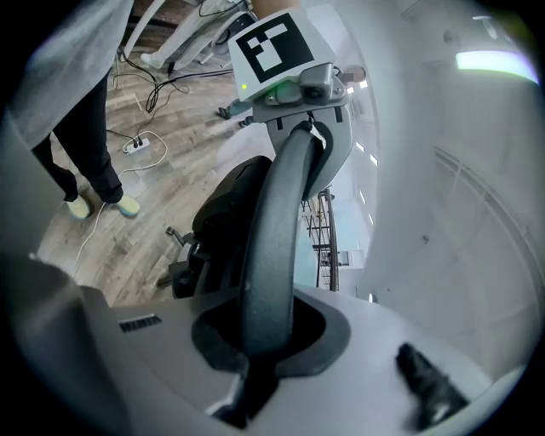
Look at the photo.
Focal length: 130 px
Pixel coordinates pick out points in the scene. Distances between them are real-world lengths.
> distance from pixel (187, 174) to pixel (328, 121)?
50.6 inches
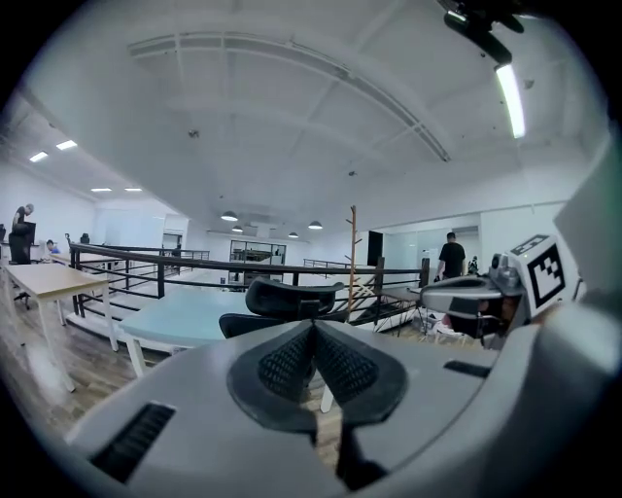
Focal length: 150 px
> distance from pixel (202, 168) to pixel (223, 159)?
34.9 inches
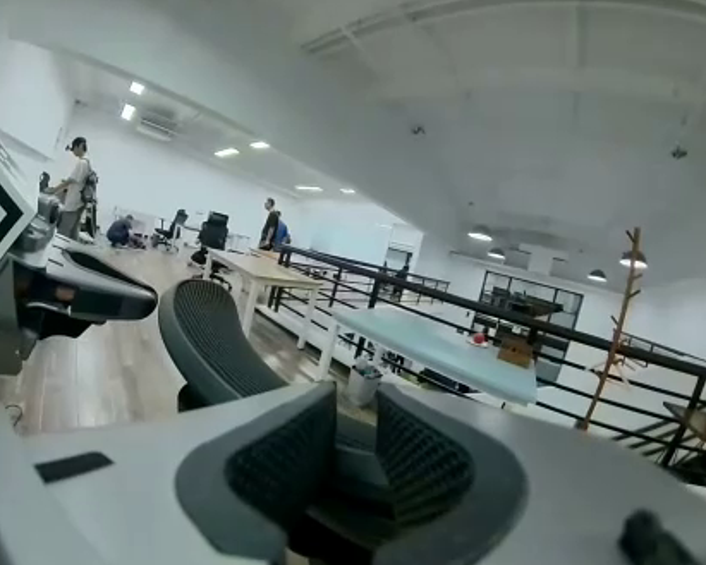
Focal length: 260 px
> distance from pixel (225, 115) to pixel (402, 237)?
164.0 inches
